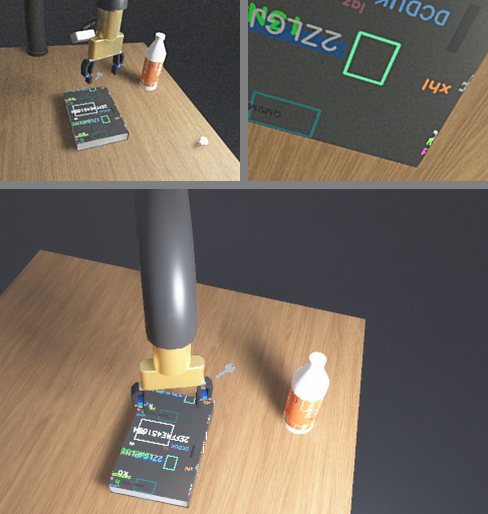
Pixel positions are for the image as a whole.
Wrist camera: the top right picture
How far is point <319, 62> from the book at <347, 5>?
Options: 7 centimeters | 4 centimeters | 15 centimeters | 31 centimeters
4 centimeters
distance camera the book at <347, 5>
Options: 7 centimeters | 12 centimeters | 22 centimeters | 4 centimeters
22 centimeters
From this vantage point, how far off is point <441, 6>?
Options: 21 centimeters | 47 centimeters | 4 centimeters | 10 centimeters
21 centimeters
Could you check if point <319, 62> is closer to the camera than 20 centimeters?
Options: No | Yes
No
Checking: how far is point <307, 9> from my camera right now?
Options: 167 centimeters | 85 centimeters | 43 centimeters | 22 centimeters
22 centimeters
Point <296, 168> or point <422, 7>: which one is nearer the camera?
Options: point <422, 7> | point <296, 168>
point <422, 7>
